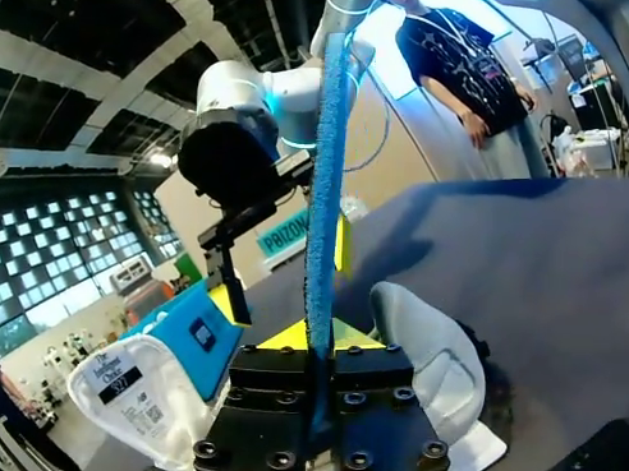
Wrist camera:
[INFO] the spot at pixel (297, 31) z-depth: 506.6 cm
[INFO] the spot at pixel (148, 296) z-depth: 298.9 cm
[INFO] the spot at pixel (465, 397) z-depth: 9.4 cm
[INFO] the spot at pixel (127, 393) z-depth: 11.0 cm
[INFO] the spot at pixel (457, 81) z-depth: 85.8 cm
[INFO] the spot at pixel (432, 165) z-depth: 198.0 cm
